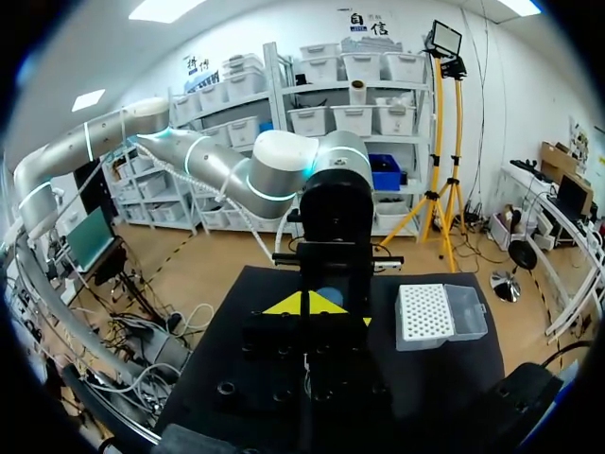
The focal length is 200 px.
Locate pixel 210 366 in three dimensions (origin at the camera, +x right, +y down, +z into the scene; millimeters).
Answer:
(-203, 307, 301)

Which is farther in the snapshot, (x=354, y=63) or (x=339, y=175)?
(x=354, y=63)

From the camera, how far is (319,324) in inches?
2.99

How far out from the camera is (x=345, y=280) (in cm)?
18.5

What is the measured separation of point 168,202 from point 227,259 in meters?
1.57

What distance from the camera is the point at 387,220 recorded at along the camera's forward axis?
65.90 inches

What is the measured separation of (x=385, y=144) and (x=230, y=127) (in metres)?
1.45

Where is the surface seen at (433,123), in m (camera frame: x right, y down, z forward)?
(0.893, -0.686, 1.071)

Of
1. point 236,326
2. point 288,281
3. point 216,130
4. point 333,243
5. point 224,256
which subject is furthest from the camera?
point 224,256

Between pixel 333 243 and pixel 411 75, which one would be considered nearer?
pixel 333 243

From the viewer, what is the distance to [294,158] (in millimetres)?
302

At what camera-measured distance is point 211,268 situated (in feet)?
5.63

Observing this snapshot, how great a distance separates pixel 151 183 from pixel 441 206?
378.6 centimetres

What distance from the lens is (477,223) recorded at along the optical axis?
168.8cm

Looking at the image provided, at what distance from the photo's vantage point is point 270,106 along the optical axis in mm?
1337

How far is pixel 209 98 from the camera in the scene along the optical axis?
55.73 inches

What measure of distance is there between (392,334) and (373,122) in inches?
57.17

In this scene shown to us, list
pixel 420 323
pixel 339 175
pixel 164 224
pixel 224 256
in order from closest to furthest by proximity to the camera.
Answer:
1. pixel 339 175
2. pixel 420 323
3. pixel 224 256
4. pixel 164 224

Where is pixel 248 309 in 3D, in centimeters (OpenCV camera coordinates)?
(-14.2, 21.6, 43.9)

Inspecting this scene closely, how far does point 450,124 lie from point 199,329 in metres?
2.81

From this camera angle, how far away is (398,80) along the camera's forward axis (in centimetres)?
104.3

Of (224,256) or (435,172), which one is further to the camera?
(224,256)

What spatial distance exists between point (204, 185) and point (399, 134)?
1.36 m
